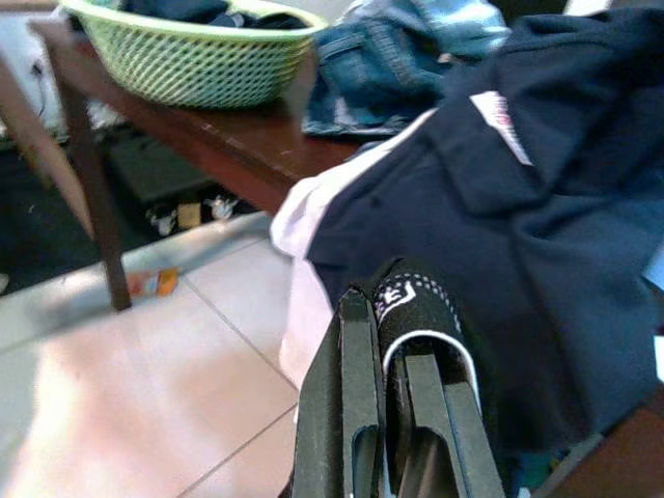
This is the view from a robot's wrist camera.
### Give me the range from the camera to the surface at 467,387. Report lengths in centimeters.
7.1 centimeters.

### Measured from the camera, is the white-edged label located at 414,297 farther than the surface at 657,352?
No.

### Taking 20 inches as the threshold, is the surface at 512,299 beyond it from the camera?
No.

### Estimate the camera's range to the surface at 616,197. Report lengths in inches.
8.2 inches.

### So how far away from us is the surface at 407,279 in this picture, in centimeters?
9.5 centimeters.

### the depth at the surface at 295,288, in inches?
13.0 inches.

